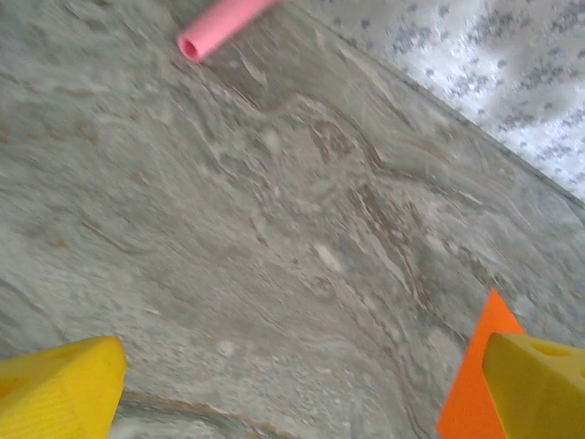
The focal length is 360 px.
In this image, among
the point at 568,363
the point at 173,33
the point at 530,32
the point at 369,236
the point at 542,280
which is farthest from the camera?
the point at 542,280

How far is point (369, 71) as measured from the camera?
424 mm

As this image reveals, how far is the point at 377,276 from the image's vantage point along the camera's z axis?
333mm

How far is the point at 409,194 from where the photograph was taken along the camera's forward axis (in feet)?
1.298

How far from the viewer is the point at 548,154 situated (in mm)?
591

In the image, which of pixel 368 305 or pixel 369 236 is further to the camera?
pixel 369 236

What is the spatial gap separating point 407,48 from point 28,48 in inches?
15.38

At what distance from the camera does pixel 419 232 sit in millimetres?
386

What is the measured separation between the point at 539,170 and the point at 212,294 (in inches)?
25.13

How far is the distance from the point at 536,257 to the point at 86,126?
1.896ft

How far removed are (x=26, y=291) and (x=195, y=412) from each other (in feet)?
0.384

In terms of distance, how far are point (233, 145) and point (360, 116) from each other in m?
0.166

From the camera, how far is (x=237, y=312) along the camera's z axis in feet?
0.818

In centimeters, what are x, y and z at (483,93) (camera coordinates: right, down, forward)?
(26.0, -17.5, 49.4)

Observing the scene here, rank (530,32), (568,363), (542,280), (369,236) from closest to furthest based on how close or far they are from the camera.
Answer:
(568,363) < (369,236) < (530,32) < (542,280)

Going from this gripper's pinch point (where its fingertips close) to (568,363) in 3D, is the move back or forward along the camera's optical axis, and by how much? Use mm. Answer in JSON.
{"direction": "back", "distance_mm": 22}

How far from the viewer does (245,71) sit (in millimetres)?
318

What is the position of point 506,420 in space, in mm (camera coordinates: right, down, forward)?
(50, 47, 84)

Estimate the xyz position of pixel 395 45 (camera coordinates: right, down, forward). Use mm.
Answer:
(121, -216, 440)

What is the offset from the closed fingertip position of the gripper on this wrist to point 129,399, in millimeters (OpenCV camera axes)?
(-96, 66, 108)

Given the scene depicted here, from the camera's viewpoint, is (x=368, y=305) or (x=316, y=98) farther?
(x=316, y=98)

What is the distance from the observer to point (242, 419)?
0.754 feet

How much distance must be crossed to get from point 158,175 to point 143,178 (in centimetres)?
1.0

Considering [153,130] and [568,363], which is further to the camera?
[153,130]

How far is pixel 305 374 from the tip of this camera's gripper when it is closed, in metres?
0.188

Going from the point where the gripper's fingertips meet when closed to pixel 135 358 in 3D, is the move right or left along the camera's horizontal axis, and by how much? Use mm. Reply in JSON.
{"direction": "left", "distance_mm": 95}

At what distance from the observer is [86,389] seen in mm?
79
